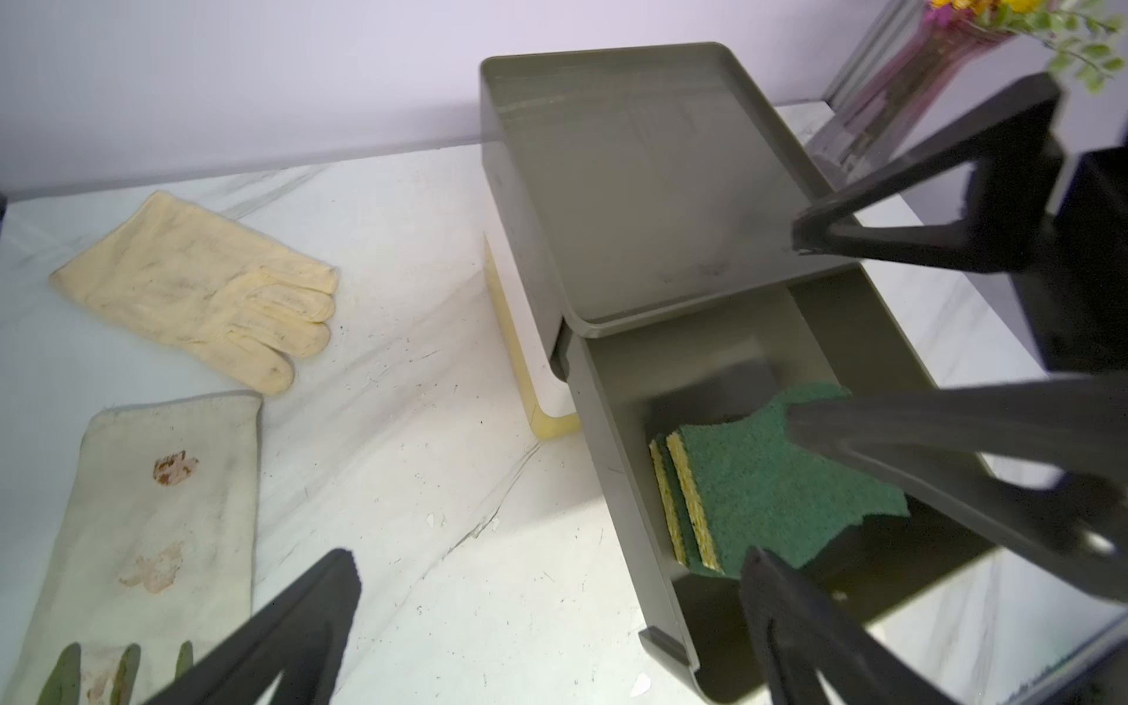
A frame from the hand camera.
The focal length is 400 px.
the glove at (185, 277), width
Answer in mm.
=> Roughly 137 mm
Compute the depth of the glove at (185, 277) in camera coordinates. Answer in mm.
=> Roughly 396 mm
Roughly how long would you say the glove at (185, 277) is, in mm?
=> Roughly 257 mm
